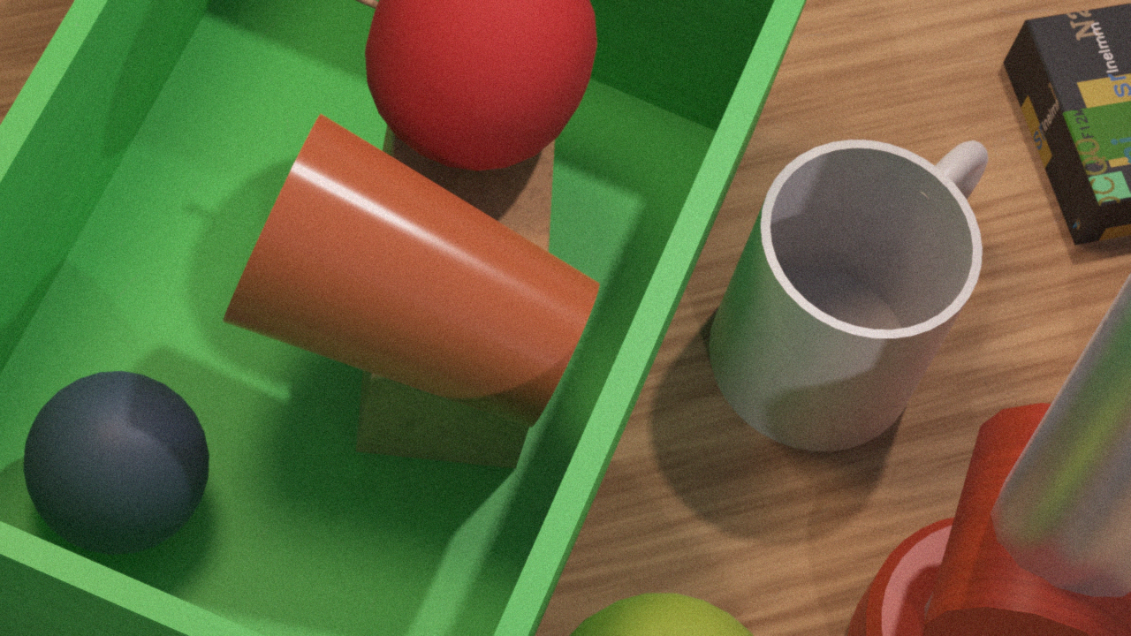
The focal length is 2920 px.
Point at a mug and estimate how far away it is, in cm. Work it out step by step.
Position in the image: (859, 269)
Edge pixels: (784, 443), (908, 151)
Size in the image = sqrt((908 - 784)**2 + (443 - 151)**2) = 317 px
True size ~ 10.8 cm
Distance from the camera = focal length * true size / size in the image = 2920 * 10.8 / 317 = 99.5 cm
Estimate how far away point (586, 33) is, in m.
0.896
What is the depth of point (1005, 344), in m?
1.007
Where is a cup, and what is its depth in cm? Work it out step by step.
Position in the image: (410, 282)
Edge pixels: (268, 216), (569, 358)
Size in the image = sqrt((569 - 268)**2 + (358 - 216)**2) = 333 px
True size ~ 9.8 cm
Distance from the camera = focal length * true size / size in the image = 2920 * 9.8 / 333 = 85.9 cm
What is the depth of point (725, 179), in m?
0.879
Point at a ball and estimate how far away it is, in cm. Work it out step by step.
Position in the image: (116, 462)
Edge pixels: (32, 426), (201, 499)
Size in the image = sqrt((201 - 32)**2 + (499 - 426)**2) = 184 px
True size ~ 5.6 cm
Distance from the camera = focal length * true size / size in the image = 2920 * 5.6 / 184 = 88.9 cm
